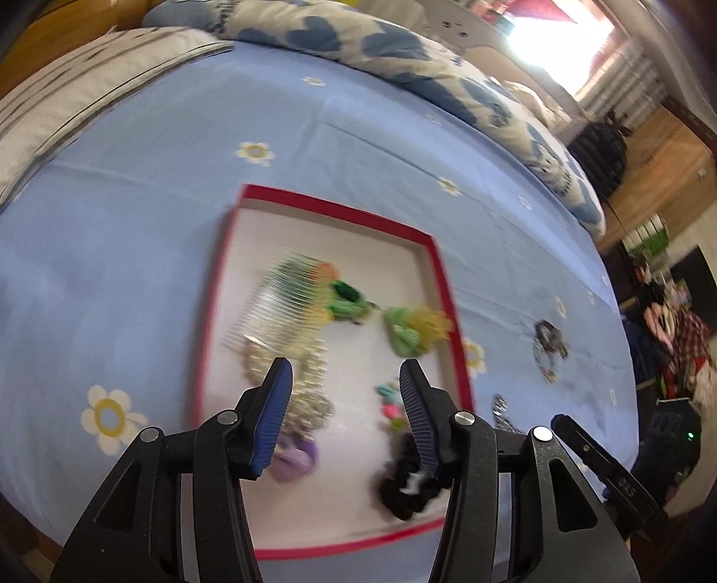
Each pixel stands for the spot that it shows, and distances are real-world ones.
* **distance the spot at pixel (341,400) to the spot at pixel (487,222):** 16 inches.
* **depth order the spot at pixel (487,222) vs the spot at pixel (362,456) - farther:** The spot at pixel (487,222).
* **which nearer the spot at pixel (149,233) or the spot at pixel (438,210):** The spot at pixel (149,233).
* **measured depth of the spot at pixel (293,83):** 16 inches.
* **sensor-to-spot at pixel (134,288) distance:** 7 inches.
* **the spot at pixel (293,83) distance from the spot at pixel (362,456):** 23 inches.
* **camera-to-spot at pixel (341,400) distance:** 8 inches.
